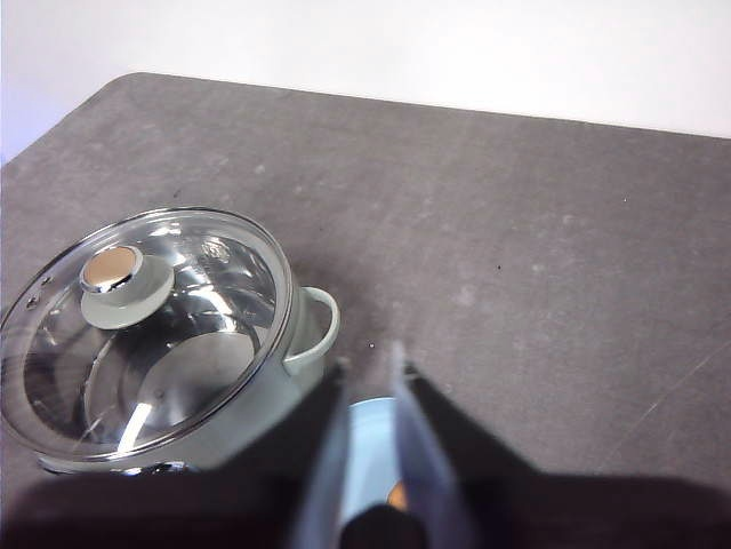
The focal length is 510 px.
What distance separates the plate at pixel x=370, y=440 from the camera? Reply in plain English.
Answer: 0.456 m, roughly.
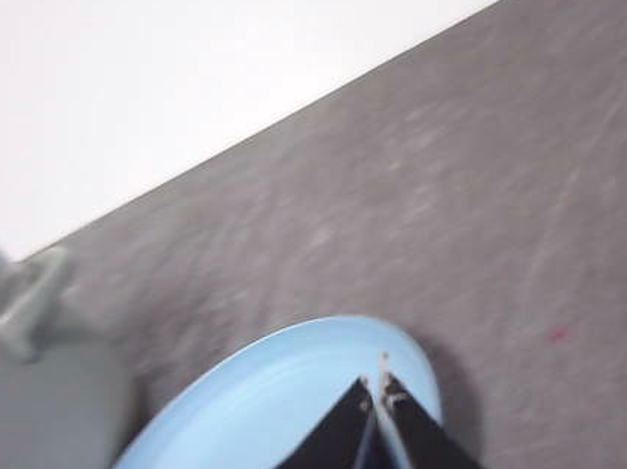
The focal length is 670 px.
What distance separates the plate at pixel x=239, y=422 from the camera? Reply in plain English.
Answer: 0.368 m, roughly.
